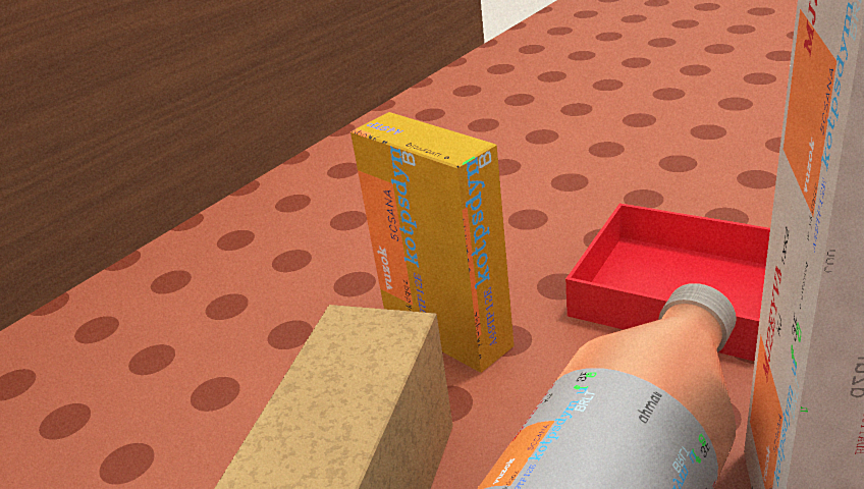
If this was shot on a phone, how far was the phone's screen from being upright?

32 deg.

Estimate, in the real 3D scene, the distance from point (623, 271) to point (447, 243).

0.131 m.

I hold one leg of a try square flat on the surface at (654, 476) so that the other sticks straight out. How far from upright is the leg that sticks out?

40 deg.

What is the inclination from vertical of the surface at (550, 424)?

65 deg.

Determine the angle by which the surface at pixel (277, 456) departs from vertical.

90 deg.

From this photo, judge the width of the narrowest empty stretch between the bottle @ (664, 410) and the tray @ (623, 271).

0.015 m.

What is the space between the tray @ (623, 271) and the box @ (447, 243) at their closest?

0.036 m.

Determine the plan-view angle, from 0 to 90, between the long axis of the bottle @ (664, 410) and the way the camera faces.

38 deg.

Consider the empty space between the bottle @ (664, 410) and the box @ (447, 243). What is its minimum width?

0.059 m.

